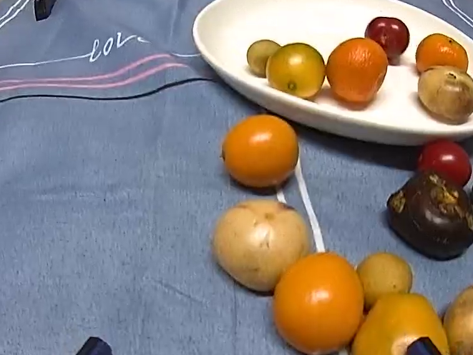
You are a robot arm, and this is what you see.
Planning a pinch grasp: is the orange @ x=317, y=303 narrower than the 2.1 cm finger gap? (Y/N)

N

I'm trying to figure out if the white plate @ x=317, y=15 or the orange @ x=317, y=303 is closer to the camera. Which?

the orange

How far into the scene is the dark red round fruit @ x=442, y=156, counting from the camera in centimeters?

approximately 19.2 cm

